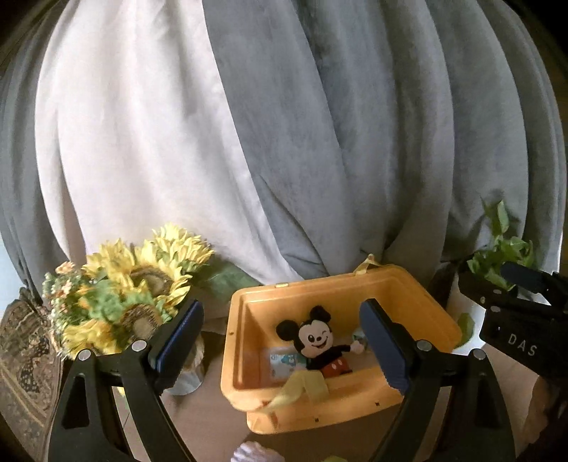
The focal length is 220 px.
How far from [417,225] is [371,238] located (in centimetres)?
8.4

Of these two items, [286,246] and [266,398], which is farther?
[286,246]

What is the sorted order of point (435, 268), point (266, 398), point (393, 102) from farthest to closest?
point (435, 268), point (393, 102), point (266, 398)

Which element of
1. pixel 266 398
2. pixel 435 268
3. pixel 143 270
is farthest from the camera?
pixel 435 268

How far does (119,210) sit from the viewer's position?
0.284 metres

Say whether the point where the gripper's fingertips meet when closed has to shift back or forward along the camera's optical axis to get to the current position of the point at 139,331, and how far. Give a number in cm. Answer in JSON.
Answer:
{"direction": "forward", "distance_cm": 3.6}

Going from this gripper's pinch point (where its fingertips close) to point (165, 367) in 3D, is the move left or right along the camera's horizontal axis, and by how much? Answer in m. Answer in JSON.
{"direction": "left", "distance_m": 0.043}

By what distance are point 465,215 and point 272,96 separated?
0.400 meters

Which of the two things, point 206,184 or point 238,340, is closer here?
point 238,340

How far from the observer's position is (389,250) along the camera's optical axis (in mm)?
352

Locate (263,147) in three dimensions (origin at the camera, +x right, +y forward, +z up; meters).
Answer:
(-0.026, 0.298, 0.137)

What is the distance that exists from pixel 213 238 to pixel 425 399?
32.5 centimetres

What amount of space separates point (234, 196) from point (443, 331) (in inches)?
13.89

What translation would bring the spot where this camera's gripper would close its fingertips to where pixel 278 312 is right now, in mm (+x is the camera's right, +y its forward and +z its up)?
(-5, 210, -79)

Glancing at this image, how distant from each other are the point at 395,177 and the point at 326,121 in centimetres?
18.3

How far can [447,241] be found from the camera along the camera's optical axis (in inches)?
14.71

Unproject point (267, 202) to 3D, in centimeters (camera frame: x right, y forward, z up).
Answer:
(-2.5, 38.1, 6.8)

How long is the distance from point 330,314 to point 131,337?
0.298 m

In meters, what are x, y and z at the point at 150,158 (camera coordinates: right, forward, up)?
(-0.202, 0.277, 0.128)

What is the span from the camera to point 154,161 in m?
0.279

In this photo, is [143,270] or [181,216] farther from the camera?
[181,216]

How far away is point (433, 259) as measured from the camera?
323mm

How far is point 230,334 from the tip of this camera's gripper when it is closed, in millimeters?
161

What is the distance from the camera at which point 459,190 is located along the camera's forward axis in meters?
0.303

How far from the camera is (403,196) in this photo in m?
0.323

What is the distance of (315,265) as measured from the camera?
424 mm

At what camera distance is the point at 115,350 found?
136 millimetres
